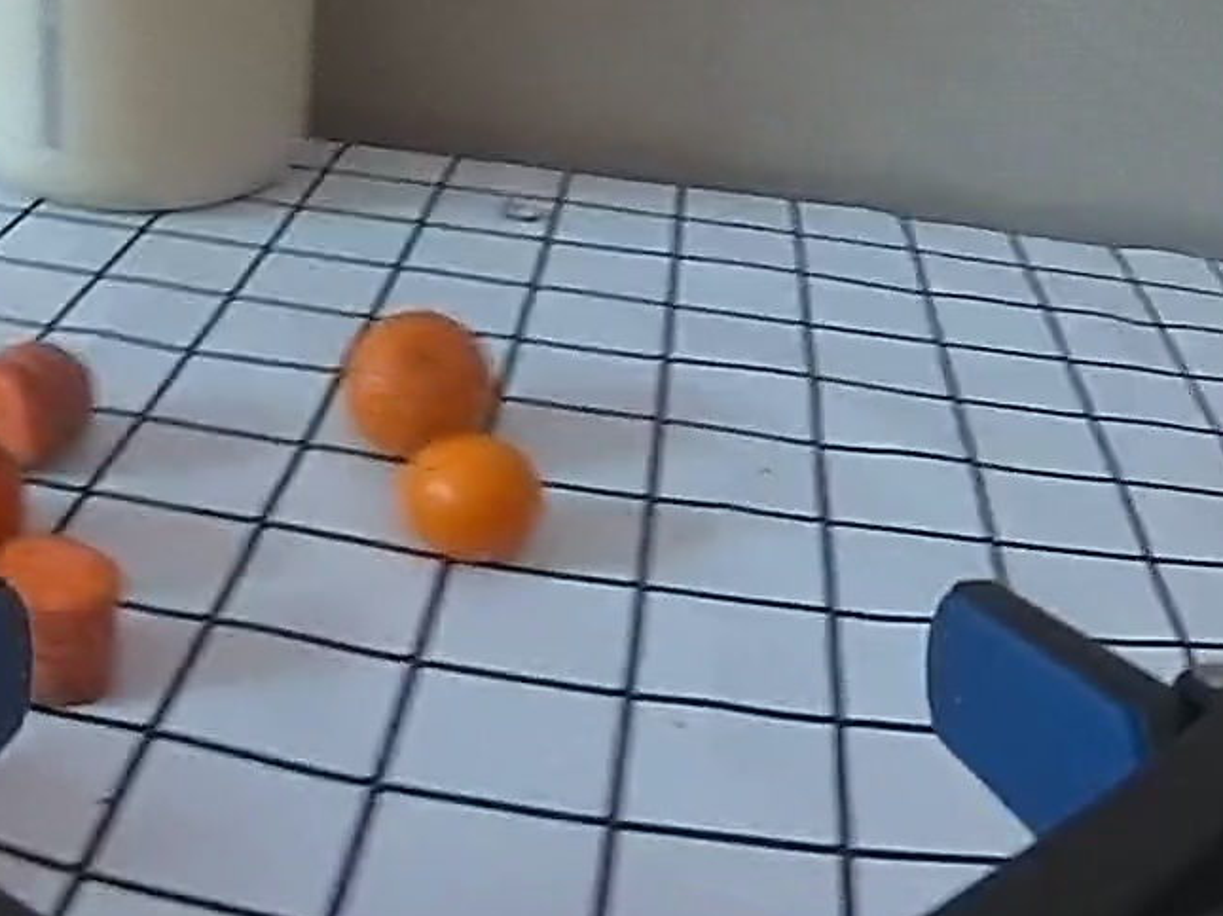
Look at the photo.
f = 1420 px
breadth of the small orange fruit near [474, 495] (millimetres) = 34
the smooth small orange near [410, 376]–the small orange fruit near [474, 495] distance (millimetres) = 47
